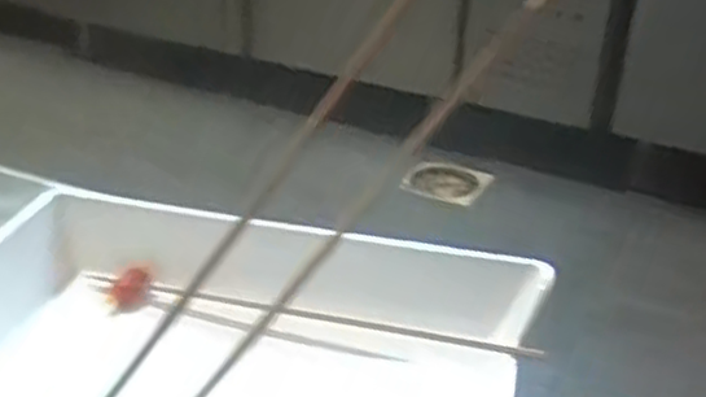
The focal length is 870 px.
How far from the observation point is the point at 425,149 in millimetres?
2301

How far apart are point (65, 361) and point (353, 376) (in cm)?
22.7

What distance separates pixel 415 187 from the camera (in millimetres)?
2312

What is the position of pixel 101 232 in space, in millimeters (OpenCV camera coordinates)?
(-203, 28, 703)

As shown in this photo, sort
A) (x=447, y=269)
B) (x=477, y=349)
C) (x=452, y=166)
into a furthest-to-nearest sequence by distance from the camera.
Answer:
(x=452, y=166) → (x=447, y=269) → (x=477, y=349)

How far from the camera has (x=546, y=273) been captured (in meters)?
0.626

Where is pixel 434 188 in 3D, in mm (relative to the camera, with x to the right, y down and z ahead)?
(209, -25, 2236)

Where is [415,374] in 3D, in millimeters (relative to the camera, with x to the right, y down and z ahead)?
(44, 123, 610)

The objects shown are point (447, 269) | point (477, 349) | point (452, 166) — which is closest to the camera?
point (477, 349)

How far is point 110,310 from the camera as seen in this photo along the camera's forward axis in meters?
0.660

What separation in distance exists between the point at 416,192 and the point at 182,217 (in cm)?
166.6

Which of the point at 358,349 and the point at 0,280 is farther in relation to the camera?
the point at 0,280

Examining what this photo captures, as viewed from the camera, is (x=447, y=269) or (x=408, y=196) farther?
(x=408, y=196)

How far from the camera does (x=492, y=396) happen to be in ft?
1.963

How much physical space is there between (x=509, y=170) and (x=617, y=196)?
337 millimetres

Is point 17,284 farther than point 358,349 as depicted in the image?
Yes

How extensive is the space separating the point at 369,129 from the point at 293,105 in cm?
37.7

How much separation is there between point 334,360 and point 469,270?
12.0 centimetres

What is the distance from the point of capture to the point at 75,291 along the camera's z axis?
0.660 m

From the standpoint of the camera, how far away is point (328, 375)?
2.044 feet

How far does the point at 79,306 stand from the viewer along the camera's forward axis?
0.662 metres

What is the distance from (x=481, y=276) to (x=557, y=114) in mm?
2094

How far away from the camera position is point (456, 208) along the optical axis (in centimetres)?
224.0
